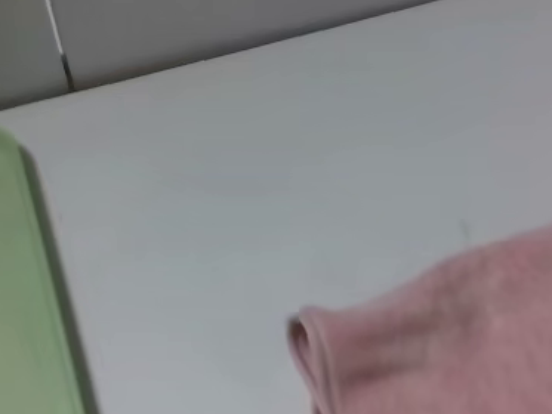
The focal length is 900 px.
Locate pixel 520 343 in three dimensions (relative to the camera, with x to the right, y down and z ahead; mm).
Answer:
(118, 66, 432)

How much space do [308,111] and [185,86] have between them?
88mm

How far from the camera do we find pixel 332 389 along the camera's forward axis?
0.412 m

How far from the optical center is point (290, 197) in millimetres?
518

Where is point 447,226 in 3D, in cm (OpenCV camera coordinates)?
(9.4, 1.1, 49.1)

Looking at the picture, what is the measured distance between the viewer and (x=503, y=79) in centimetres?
59.2

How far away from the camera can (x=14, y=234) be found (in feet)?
1.676

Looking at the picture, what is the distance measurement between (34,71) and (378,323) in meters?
0.302

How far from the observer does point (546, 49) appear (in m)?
0.614

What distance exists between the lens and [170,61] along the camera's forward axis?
0.631m

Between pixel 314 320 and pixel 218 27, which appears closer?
pixel 314 320

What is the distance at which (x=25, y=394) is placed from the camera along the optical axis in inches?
17.02

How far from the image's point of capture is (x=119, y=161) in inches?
21.72

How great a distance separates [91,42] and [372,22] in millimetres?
195

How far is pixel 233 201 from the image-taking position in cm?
52.0

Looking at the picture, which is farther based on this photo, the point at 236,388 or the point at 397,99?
the point at 397,99

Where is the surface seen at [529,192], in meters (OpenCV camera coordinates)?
(0.143, -0.008, 0.508)

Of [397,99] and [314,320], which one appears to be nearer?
[314,320]

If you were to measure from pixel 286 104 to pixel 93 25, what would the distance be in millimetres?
136

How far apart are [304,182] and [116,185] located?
0.366ft

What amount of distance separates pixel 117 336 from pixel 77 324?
0.078 ft
